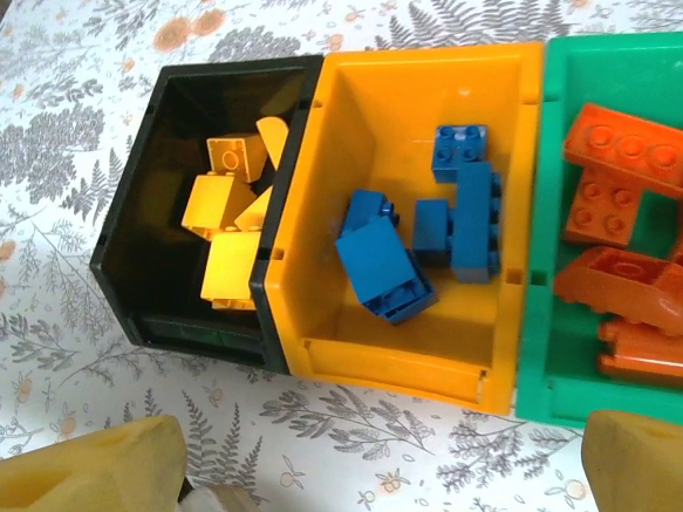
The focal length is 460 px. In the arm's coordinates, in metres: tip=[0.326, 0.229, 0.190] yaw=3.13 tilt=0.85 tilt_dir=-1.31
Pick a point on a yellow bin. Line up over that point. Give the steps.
Yellow bin: pixel (381, 103)
Going straight down, the gripper lands at: (478, 436)
Gap right in the image ≈ -0.034 m
Gap up in the image ≈ 0.191 m
Image right, in the arm's axes = (cos(yaw), sin(yaw)) = (cos(3.13), sin(3.13)) = (-1.000, 0.012)
Image up, in the arm's axes = (-sin(yaw), cos(yaw)) = (-0.012, -1.000)
Move = gap right * image right + gap up * image up = -0.034 * (-1.000, 0.012) + 0.191 * (-0.012, -1.000) = (0.032, -0.191) m
Goal = tip + move = (0.326, 0.229) + (0.032, -0.191) = (0.358, 0.038) m
Length of the move = sqrt(0.032^2 + (-0.191)^2) = 0.194 m
Lined up before moving (within 0.02 m)? 0.194 >= 0.02, so no
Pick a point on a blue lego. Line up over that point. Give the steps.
Blue lego: pixel (459, 143)
Going straight down, the gripper lands at: (478, 436)
Gap right in the image ≈ 0.008 m (measured in the arm's xy plane; from this camera angle, the point appears left of the landing spot)
Gap up in the image ≈ 0.168 m
Image right, in the arm's axes = (cos(yaw), sin(yaw)) = (cos(3.13), sin(3.13)) = (-1.000, 0.012)
Image up, in the arm's axes = (-sin(yaw), cos(yaw)) = (-0.012, -1.000)
Move = gap right * image right + gap up * image up = 0.008 * (-1.000, 0.012) + 0.168 * (-0.012, -1.000) = (-0.010, -0.168) m
Goal = tip + move = (0.326, 0.229) + (-0.010, -0.168) = (0.316, 0.061) m
Length of the move = sqrt((-0.010)^2 + (-0.168)^2) = 0.168 m
Lined up before moving (within 0.02 m)? 0.168 >= 0.02, so no
